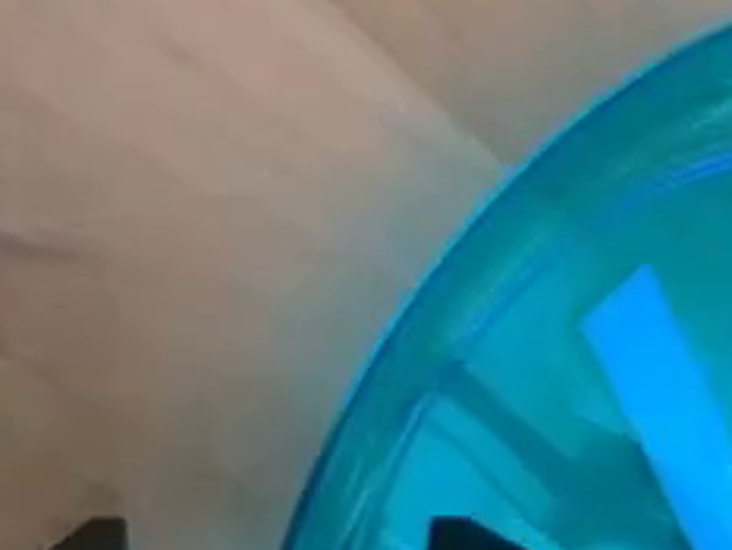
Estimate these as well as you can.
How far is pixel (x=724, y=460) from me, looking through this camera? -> Maybe 14.2 centimeters.
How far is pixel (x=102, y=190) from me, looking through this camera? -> 9.3 centimeters or so.
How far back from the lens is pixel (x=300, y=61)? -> That's 10.1 centimeters.
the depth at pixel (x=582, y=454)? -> 12.9 centimeters.
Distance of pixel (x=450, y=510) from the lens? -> I'd estimate 12.1 centimeters.
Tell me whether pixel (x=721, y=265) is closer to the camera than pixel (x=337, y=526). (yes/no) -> No
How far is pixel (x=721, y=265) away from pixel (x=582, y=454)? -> Roughly 2.8 centimeters in a straight line.
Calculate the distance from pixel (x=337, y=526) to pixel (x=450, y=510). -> Around 1.5 centimeters, point to point.
